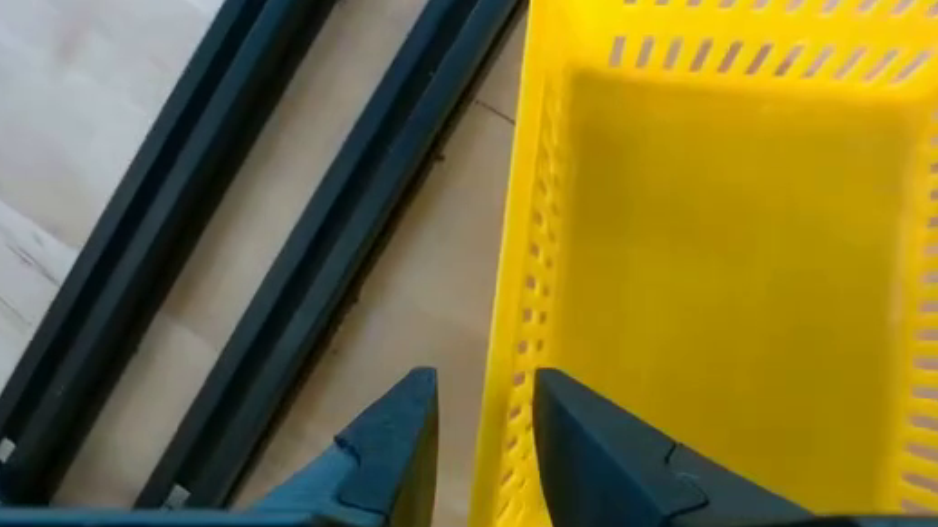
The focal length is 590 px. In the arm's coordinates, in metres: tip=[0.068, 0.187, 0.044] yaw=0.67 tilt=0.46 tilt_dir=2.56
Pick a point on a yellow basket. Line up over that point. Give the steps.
Yellow basket: at (757, 274)
Going straight down, the gripper lands at: (511, 378)
Gap right in the picture ≈ 0.068 m
Gap up in the picture ≈ 0.029 m
Picture right, in the arm's axes = (cos(yaw), sin(yaw)) = (cos(0.67), sin(0.67)) = (0.784, 0.621)
Picture up, in the arm's axes = (-sin(yaw), cos(yaw)) = (-0.621, 0.784)
Move = gap right × picture right + gap up × picture up = 0.068 × (0.784, 0.621) + 0.029 × (-0.621, 0.784) = (0.035, 0.065) m
Target = tip + move = (0.068, 0.187) + (0.035, 0.065) = (0.103, 0.252) m
Distance to move = √(0.035² + 0.065²) = 0.074 m
Lined up already (within 0.02 m)? 0.074 ≥ 0.02, so no
